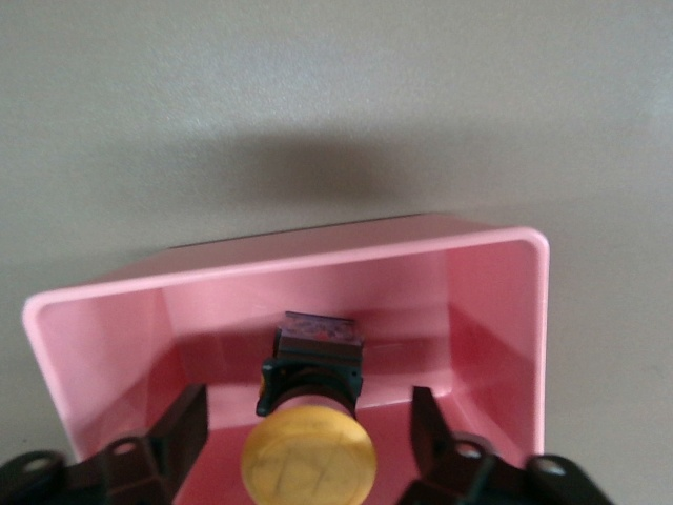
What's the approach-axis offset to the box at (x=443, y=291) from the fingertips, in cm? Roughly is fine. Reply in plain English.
The remaining forward travel before the fingers are even with the box at (x=443, y=291) is 3 cm.
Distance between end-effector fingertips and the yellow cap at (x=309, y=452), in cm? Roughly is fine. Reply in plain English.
The gap from the gripper tips to the yellow cap at (x=309, y=452) is around 5 cm.
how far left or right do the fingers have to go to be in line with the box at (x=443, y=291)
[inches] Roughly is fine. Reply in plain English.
The left-right offset of the box at (x=443, y=291) with respect to the end effector is 2 in to the right.
